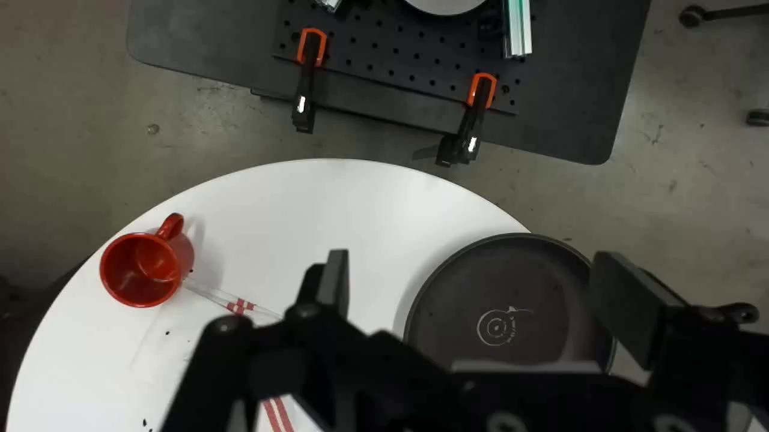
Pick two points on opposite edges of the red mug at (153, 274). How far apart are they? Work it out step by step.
Actual size ≈ 8.7 cm
Edges: (135, 233), (165, 300)
Size in the image = √((165 - 135)² + (300 - 233)²) = 73 px
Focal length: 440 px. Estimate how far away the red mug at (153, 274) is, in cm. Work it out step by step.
Depth = focal length × actual size / size in the image = 440 × 8.7 / 73 = 52.4 cm
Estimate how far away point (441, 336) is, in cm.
62.9
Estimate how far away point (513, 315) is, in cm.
64.2
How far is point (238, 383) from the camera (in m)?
0.090
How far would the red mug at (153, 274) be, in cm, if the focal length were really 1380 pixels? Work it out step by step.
Depth = focal length × actual size / size in the image = 1380 × 8.7 / 73 = 164.5 cm
